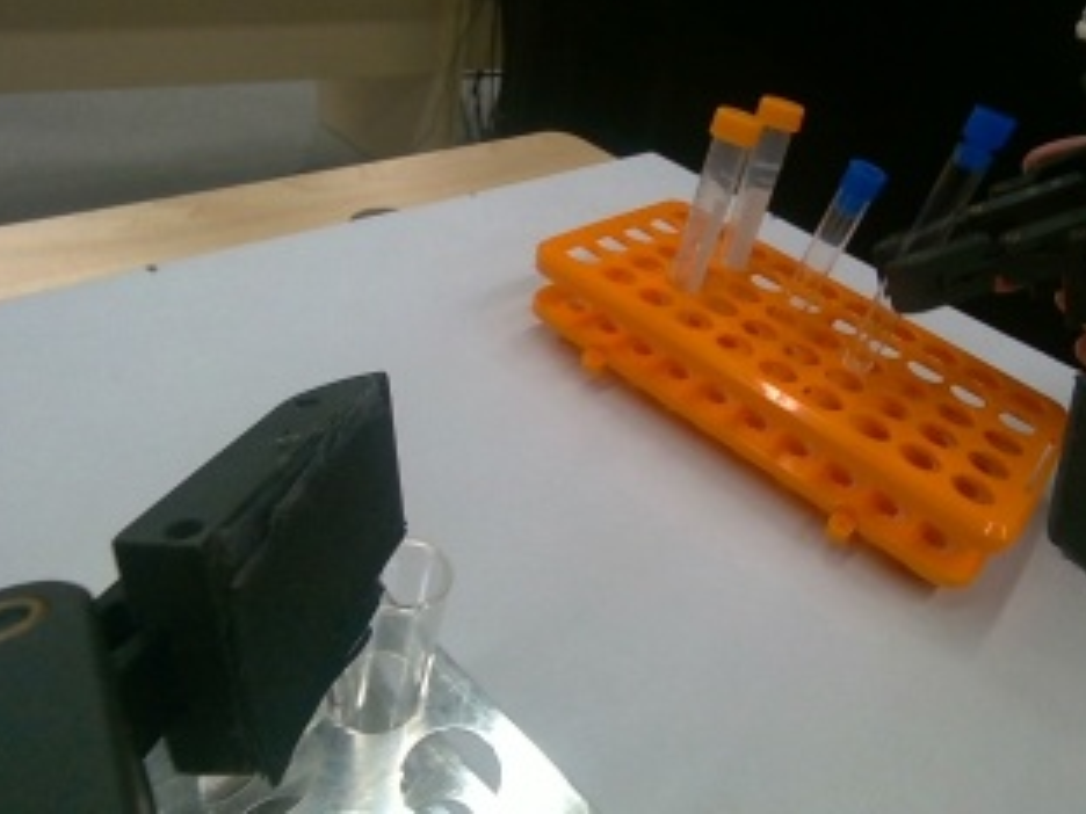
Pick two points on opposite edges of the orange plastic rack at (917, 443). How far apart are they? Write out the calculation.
True size ≈ 23.9 cm
Edges: (539, 248), (1028, 514)
Apparent size = √((1028 − 539)² + (514 − 248)²) = 557 px
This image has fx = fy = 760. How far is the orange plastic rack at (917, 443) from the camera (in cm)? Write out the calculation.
Depth = focal length × true size / apparent size = 760 × 23.9 / 557 = 32.6 cm
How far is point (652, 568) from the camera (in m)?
0.286
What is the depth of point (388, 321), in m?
0.371
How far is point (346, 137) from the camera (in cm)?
201.9
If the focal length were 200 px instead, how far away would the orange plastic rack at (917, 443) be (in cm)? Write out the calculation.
Depth = focal length × true size / apparent size = 200 × 23.9 / 557 = 8.6 cm
